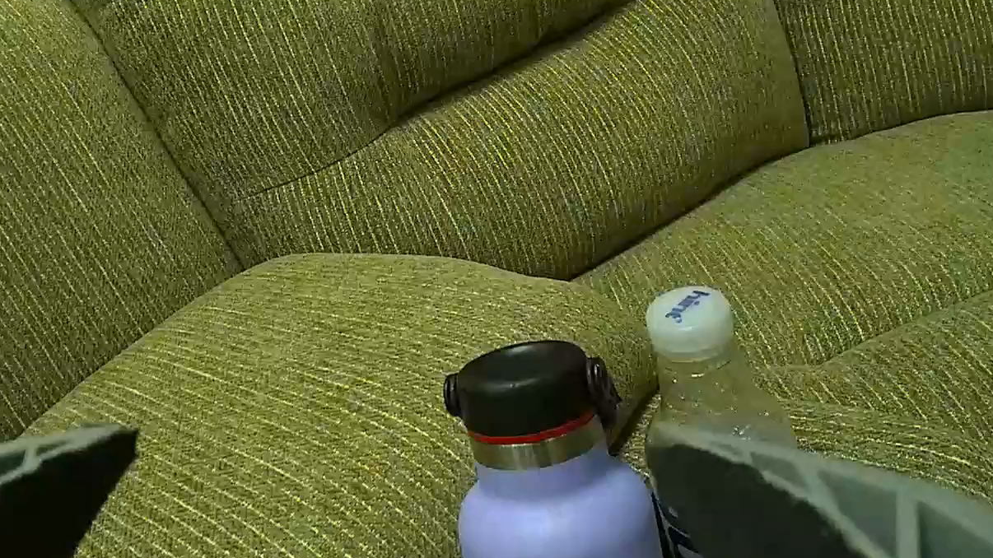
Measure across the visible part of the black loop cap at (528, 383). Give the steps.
Real size ≈ 3.3 cm
Edges: (521, 342), (538, 436)
Size in pixels = √((538 − 521)² + (436 − 342)²) = 96 px
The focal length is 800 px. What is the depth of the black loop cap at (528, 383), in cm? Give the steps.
Depth = focal length × real size / size in pixels = 800 × 3.3 / 96 = 27.5 cm
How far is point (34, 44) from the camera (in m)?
0.697
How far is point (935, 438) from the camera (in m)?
0.366
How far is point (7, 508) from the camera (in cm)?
8.3
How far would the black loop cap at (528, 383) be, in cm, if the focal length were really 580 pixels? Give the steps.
Depth = focal length × real size / size in pixels = 580 × 3.3 / 96 = 19.9 cm
